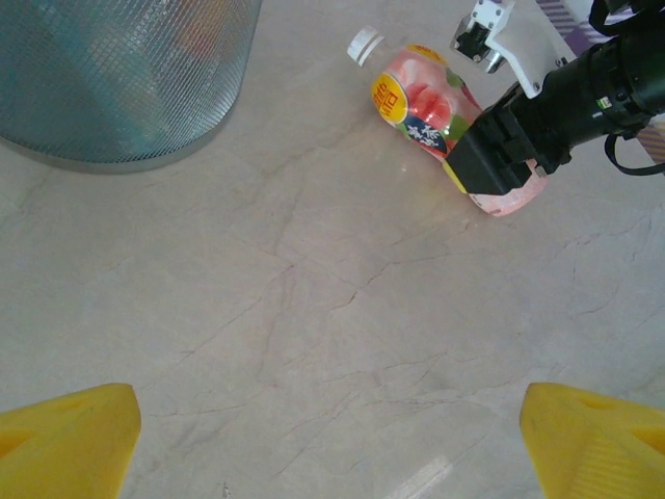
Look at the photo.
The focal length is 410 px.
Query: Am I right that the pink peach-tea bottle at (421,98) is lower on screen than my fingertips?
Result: No.
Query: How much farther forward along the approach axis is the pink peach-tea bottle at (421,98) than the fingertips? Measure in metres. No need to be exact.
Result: Looking down the gripper's axis, the fingertips are behind the pink peach-tea bottle at (421,98) by 0.29 metres.
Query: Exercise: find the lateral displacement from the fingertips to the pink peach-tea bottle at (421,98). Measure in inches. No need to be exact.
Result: The side offset from the fingertips to the pink peach-tea bottle at (421,98) works out to 3 inches right.
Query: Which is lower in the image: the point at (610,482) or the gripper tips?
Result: The point at (610,482) is lower in the image.
